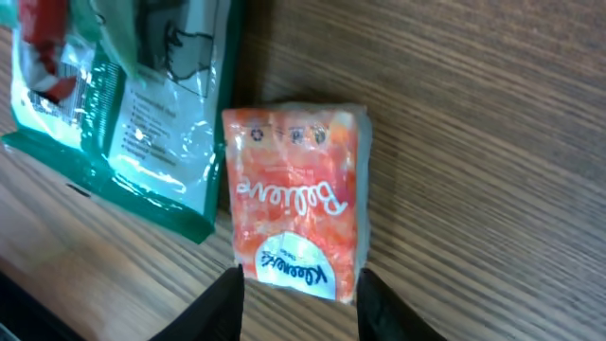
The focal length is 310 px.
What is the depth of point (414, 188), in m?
0.12
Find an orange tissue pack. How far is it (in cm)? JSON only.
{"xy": [297, 152], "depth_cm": 10.6}
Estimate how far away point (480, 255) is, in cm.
11.9
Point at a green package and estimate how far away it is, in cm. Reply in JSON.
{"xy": [129, 137], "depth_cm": 15.4}
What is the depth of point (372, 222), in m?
0.13
